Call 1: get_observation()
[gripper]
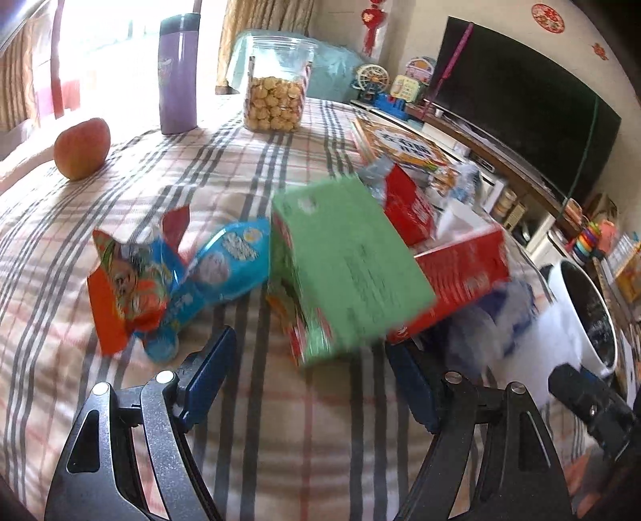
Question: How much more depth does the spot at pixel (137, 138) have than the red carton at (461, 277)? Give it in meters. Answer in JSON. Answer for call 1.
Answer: {"estimate_m": 0.185}

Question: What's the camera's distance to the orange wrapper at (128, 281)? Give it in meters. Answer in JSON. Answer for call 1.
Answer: {"estimate_m": 0.098}

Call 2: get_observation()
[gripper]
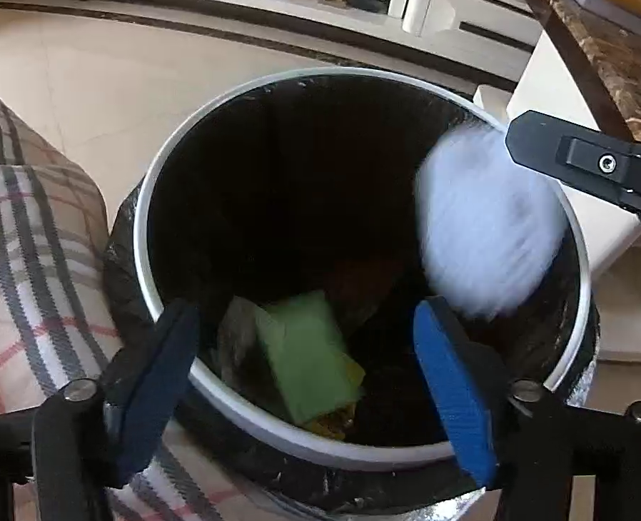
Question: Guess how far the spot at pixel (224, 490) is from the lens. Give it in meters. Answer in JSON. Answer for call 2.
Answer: {"estimate_m": 0.128}

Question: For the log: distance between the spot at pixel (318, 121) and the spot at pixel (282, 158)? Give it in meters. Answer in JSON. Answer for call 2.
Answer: {"estimate_m": 0.030}

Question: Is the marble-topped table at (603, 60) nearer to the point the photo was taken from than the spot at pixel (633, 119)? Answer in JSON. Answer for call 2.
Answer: {"estimate": false}

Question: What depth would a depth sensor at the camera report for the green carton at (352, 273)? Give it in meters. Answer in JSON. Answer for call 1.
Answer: {"estimate_m": 0.062}

